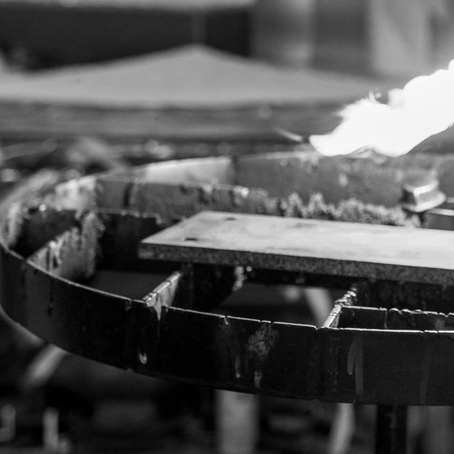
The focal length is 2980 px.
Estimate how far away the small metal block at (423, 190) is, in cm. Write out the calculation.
Edges: (401, 196), (446, 196)
True span: about 3.7 cm
Span in the image = 446 - 401 = 45 px
Distance = focal length * true span / span in the image = 2980 * 3.7 / 45 = 245.0 cm
